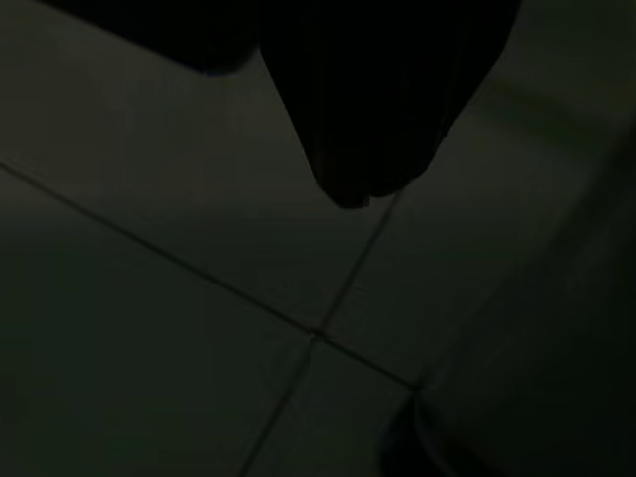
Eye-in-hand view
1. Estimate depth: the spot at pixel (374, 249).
23.9 inches.
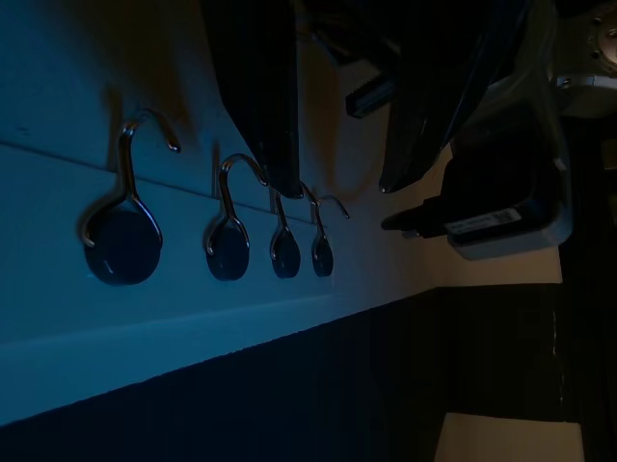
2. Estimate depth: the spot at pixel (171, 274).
4.4 inches.
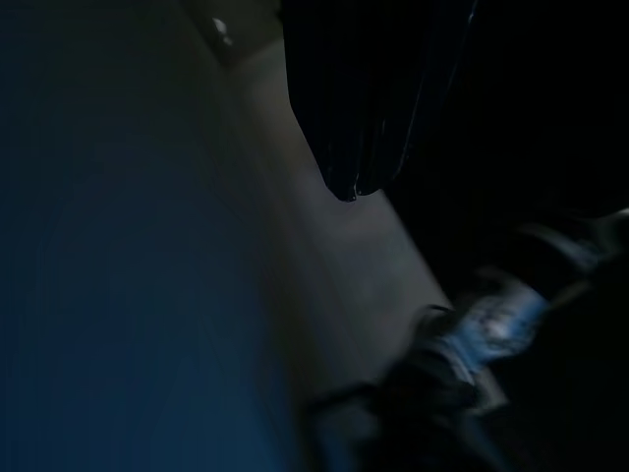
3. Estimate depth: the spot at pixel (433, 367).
11.2 inches.
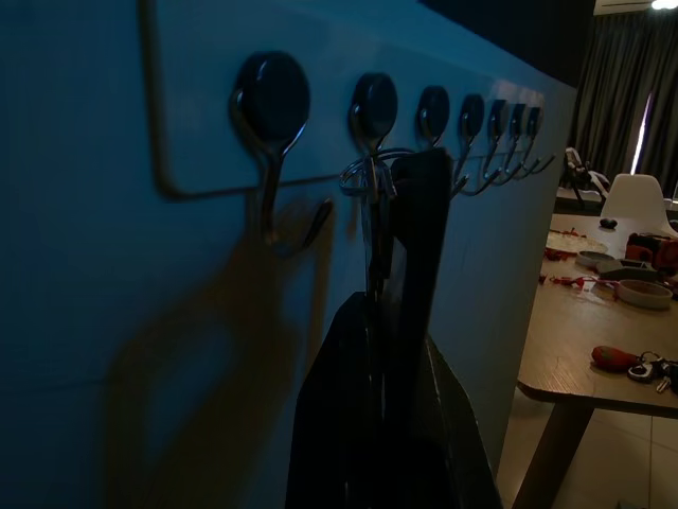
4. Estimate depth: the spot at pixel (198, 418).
4.2 inches.
